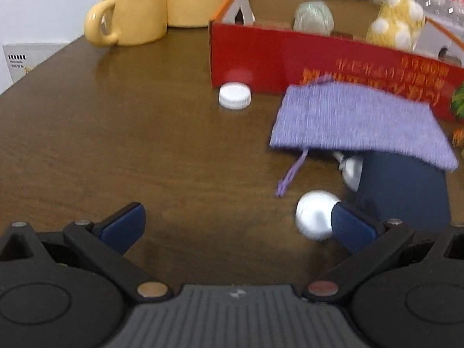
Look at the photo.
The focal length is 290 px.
Identify the smaller object in real life: the yellow mug or the white bottle cap at column 235, row 96.

the white bottle cap

Which side of the image would the white bottle cap at column 235, row 96 move toward on its way to the purple cloth at column 332, row 116, the left or the right?

right

depth check: moving the purple cloth at column 332, row 116 to the yellow mug, does it go closer to the camera or farther from it?

farther

With respect to the image's vertical axis, is the yellow mug displaced down or up from the purple cloth at column 332, row 116?

up

Toward the yellow mug: must the purple cloth at column 332, row 116 shift left or right in the frame?

left

To put the orange-edged cardboard box at column 256, row 49 where the yellow mug is, should it go right or left in the photo?

left

The white bottle cap at column 235, row 96 doesn't move. Which direction in the frame, up or down, does the yellow mug have to travel to reach it?

down

Toward the purple cloth at column 332, row 116 in the image: is the orange-edged cardboard box at column 256, row 49 moved up or down?

down

